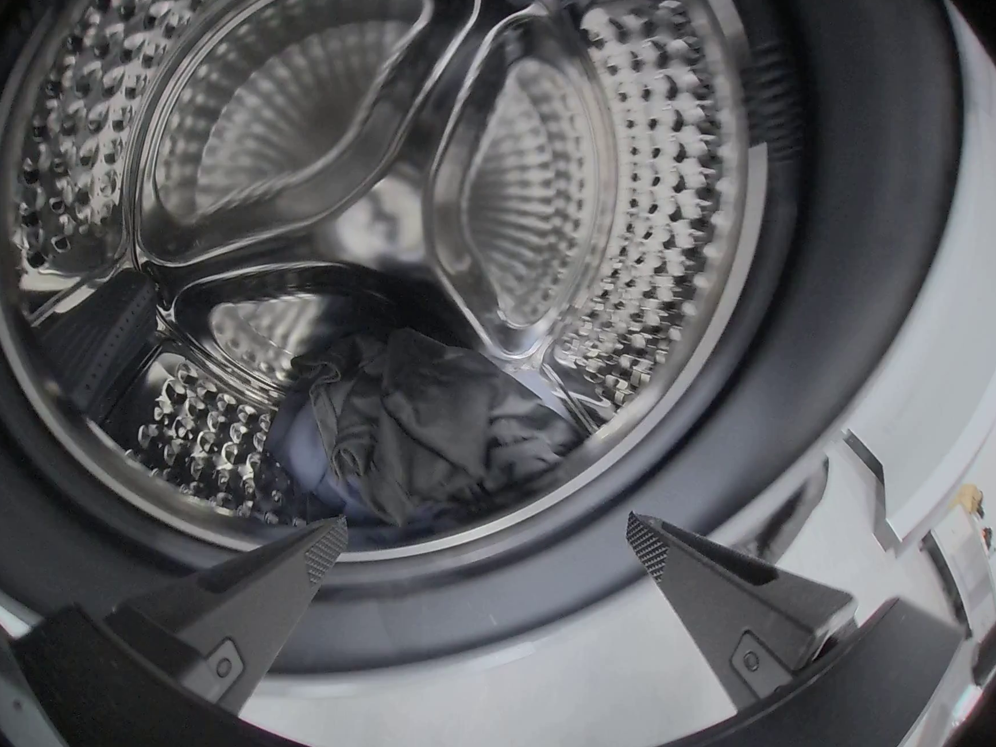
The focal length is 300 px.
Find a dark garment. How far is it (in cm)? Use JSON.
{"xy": [425, 430], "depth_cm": 18.3}
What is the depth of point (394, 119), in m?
0.186
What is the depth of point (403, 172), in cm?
21.0
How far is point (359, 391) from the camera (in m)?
0.194
